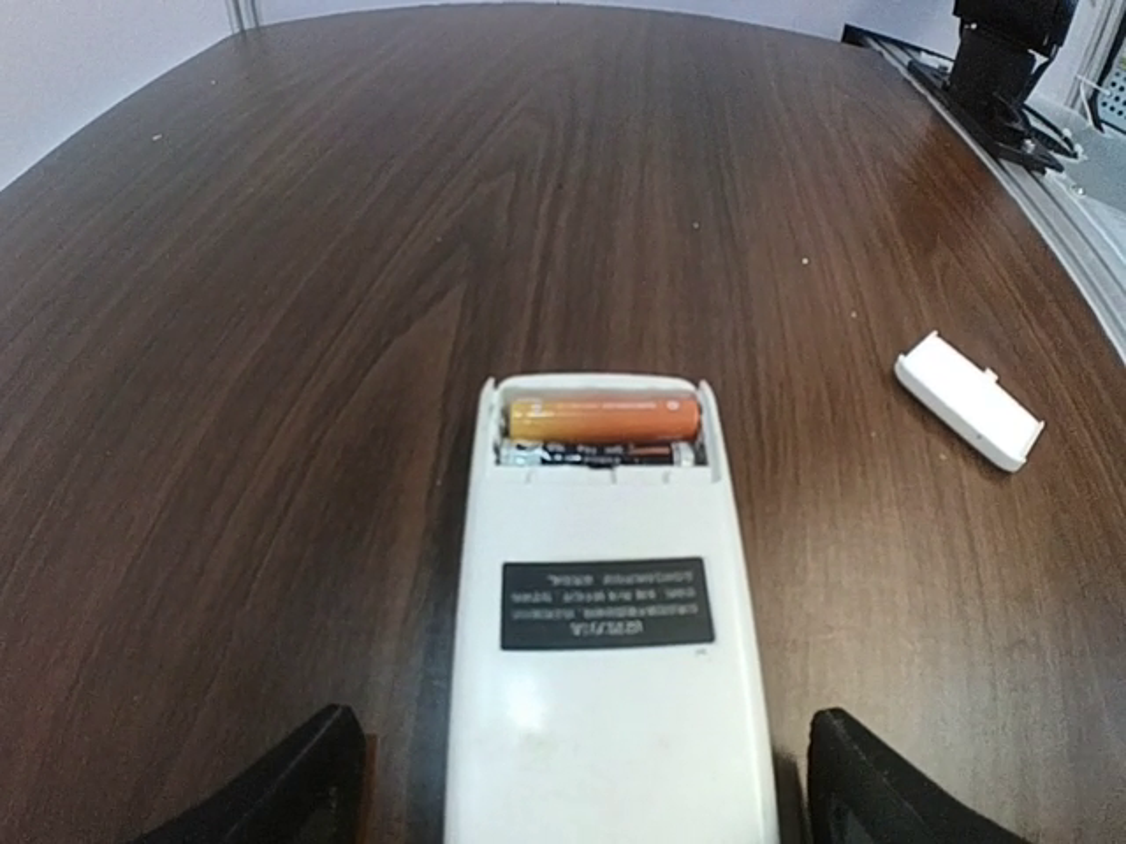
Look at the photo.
Prompt: Next: overall length of the orange battery.
Response: 4.3 centimeters.

